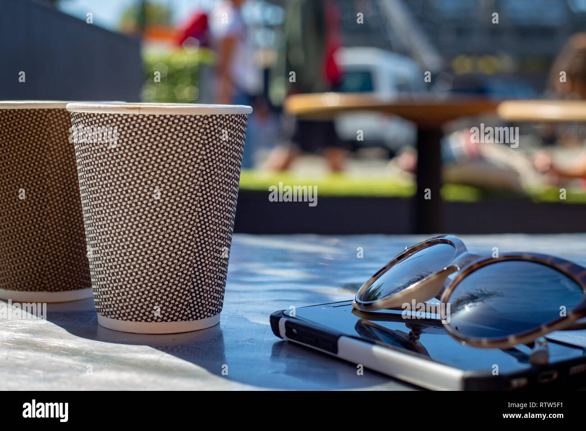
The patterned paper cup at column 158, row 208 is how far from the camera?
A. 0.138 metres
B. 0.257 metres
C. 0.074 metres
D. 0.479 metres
D.
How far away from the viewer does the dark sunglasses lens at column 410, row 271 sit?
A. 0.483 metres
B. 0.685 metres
A.
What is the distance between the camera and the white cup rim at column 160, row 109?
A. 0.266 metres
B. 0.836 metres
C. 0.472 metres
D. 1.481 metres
C.
